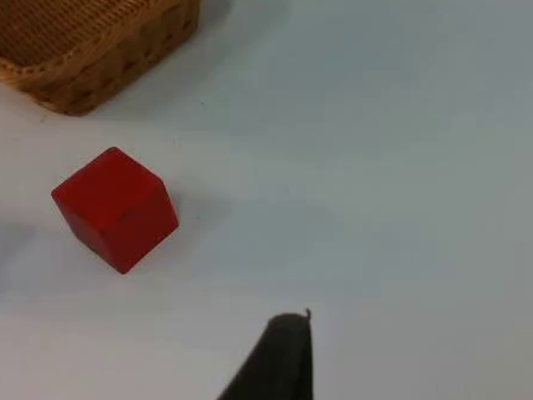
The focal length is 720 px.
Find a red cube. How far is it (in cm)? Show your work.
Pixel: (115, 205)
Edges: (83, 168), (153, 247)
Apparent size = √((153 - 83)² + (247 - 168)²) = 106 px
Physical size ≈ 6.6 cm
Depth = focal length × physical size / apparent size = 720 × 6.6 / 106 = 44.8 cm
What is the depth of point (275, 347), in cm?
10.3
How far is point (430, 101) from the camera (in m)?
0.543
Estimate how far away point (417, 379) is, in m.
0.404
